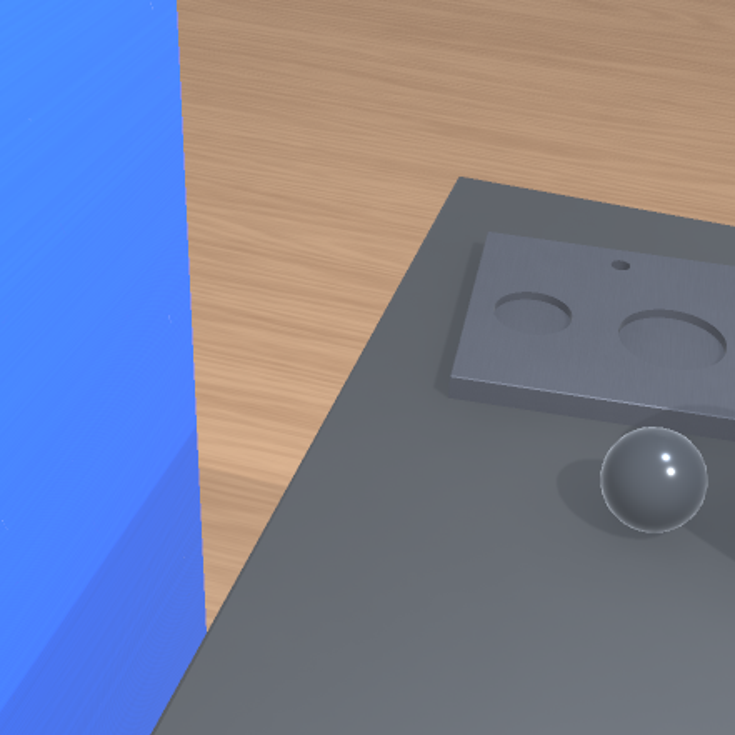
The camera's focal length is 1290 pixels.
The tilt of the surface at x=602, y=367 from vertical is 90 degrees.
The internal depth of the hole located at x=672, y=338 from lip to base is 0.5 cm.
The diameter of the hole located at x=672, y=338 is 4.9 cm.
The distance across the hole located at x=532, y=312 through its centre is 3.6 cm.
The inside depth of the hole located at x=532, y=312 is 0.4 cm.
